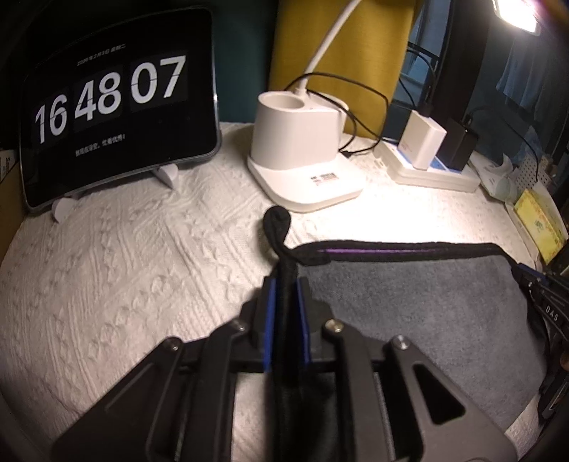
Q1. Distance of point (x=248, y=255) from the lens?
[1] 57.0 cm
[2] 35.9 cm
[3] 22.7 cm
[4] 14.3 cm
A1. [4] 14.3 cm

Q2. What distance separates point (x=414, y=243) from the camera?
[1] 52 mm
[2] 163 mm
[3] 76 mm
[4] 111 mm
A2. [2] 163 mm

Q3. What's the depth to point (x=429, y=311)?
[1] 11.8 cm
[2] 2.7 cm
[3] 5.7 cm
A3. [1] 11.8 cm

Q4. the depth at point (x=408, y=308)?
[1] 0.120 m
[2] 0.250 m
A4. [1] 0.120 m

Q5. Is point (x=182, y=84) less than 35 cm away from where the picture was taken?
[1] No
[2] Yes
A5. [2] Yes

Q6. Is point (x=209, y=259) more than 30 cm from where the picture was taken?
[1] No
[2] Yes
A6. [1] No

